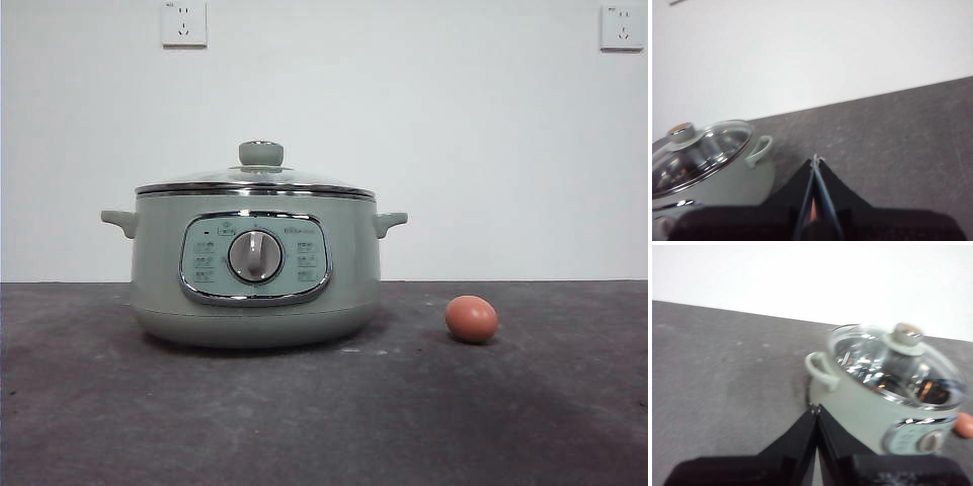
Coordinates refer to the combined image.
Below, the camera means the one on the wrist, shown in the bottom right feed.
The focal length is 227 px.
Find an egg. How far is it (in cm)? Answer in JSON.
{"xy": [965, 425], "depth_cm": 46.3}
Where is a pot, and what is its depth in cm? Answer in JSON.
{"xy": [862, 411], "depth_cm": 31.5}
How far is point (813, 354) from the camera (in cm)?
36.3
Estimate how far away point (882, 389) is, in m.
0.301
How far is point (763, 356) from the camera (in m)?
0.548
